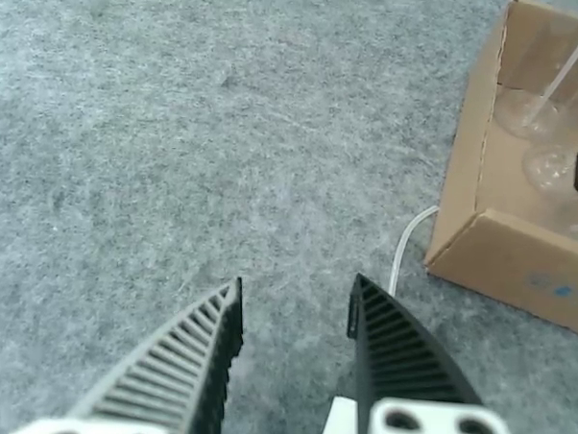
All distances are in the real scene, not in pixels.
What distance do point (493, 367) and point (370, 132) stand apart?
0.398 feet

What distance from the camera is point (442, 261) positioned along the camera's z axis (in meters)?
0.176

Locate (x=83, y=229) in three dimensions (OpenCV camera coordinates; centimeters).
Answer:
(-9.0, 0.5, 19.0)

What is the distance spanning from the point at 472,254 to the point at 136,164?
15.4 centimetres

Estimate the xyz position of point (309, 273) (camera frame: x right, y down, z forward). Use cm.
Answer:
(0.9, 2.4, 18.7)

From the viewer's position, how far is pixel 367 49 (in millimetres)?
251

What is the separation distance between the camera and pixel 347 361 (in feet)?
0.561

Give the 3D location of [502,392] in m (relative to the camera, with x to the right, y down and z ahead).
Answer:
(0.081, 0.067, 0.164)

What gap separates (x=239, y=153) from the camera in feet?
0.700

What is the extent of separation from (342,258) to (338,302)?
0.020m

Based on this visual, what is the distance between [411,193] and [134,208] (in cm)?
12.9

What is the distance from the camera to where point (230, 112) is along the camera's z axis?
0.737 feet

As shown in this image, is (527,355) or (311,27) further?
(311,27)

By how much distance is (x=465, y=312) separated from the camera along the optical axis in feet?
0.598

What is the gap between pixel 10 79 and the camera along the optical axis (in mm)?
225

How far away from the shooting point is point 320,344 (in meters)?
0.174

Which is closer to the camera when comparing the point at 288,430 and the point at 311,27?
the point at 288,430

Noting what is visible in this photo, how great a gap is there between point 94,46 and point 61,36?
0.066 feet

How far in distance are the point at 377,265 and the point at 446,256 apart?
0.030m

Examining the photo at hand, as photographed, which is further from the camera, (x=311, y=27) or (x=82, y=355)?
(x=311, y=27)

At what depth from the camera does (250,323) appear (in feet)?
0.577
